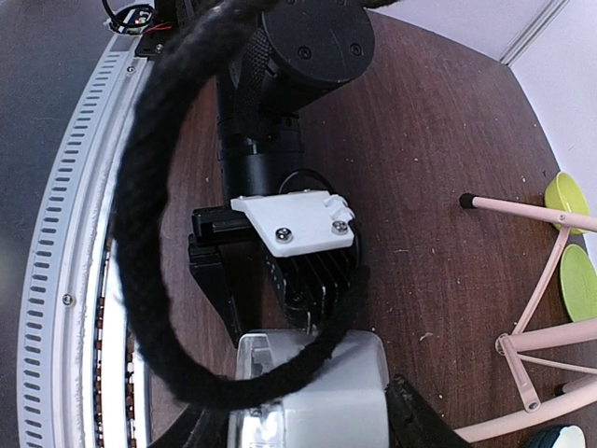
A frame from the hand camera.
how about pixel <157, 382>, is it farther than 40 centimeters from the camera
Nope
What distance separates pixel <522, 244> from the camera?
Around 38.5 centimeters
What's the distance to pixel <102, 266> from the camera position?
Around 23.9 centimeters
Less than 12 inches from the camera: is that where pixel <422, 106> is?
Nope
